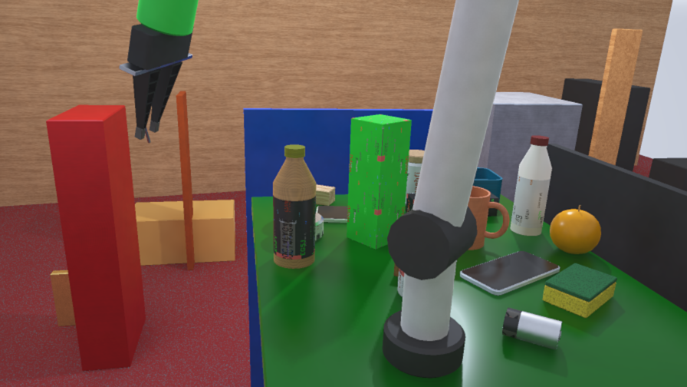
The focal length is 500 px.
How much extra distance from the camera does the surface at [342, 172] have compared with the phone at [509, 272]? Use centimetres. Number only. 71.0
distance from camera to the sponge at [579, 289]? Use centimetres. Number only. 66.2
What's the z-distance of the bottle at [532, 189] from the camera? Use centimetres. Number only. 89.2
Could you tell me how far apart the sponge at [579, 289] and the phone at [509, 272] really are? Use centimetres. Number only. 10.9
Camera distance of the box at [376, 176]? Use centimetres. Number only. 80.2
